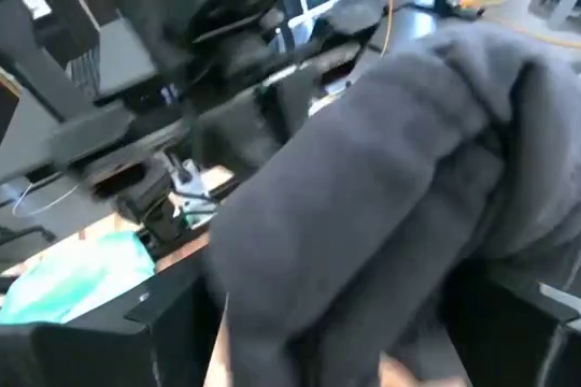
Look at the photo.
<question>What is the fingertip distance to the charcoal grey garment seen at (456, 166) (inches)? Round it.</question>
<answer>Around 2 inches</answer>
